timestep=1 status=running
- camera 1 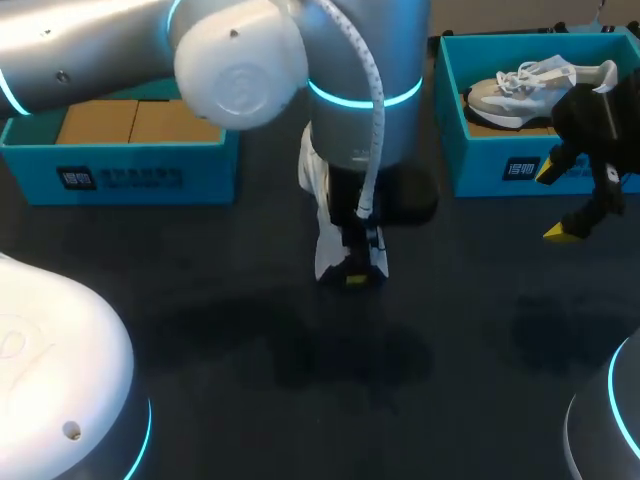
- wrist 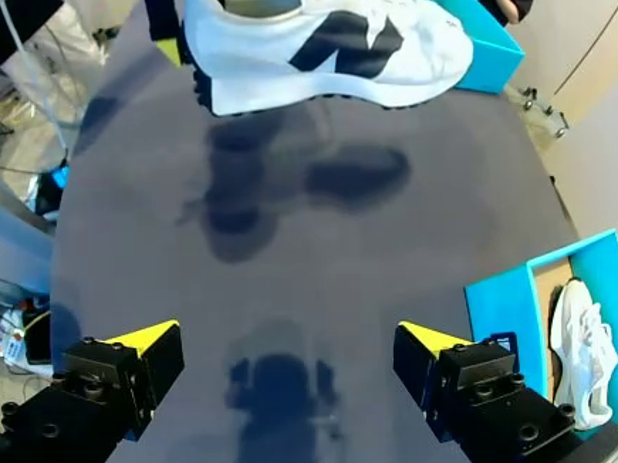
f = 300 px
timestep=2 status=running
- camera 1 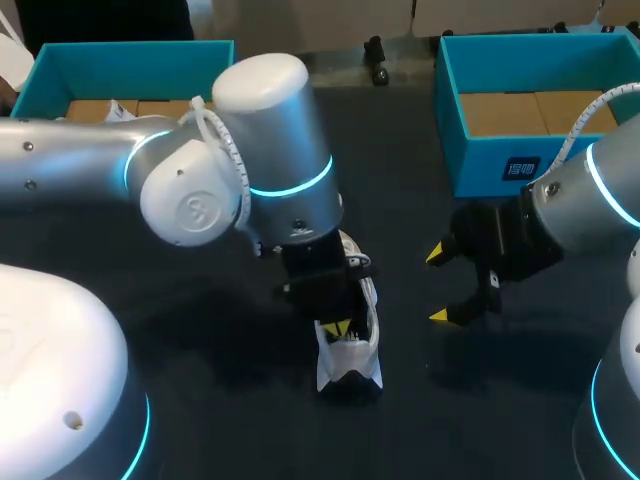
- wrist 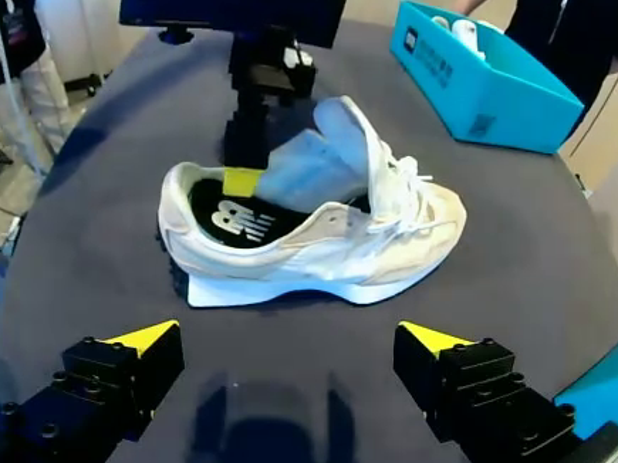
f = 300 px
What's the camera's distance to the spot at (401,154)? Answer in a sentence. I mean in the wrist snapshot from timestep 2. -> The spot at (401,154) sits 395 mm from the camera.
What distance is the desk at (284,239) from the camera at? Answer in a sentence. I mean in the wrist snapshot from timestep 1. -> Seen from the camera, the desk at (284,239) lies at a depth of 408 mm.
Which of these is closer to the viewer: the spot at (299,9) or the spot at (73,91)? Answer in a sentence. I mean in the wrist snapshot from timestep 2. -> Of the spot at (299,9) and the spot at (73,91), the camera is closer to the spot at (299,9).
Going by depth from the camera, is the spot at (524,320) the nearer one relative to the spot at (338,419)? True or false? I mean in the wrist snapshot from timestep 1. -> True.
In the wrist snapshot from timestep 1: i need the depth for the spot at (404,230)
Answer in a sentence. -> The depth at the spot at (404,230) is 428 mm.
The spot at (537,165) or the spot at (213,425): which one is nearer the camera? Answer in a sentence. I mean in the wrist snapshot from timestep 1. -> The nearer to the camera, of the spot at (537,165) and the spot at (213,425), is the spot at (213,425).
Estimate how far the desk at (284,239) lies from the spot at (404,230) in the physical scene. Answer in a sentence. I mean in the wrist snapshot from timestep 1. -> The segment joining the spot at (404,230) and the desk at (284,239) has a length of 175 mm.
